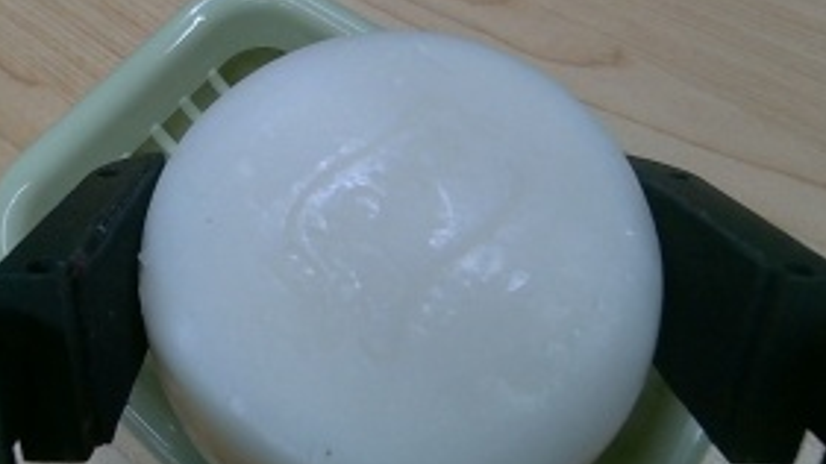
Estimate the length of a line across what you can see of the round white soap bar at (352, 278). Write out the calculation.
Physical size ≈ 6.0 cm
Edges: (142, 278), (659, 278)
Size in the image = 659 - 142 = 517 px
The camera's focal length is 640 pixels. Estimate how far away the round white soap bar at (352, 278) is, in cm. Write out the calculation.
Depth = focal length × physical size / size in the image = 640 × 6.0 / 517 = 7.4 cm
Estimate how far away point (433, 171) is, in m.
0.074
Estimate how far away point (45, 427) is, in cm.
6.9
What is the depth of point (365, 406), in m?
0.065
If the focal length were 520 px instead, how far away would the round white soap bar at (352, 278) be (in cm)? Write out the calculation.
Depth = focal length × physical size / size in the image = 520 × 6.0 / 517 = 6.0 cm
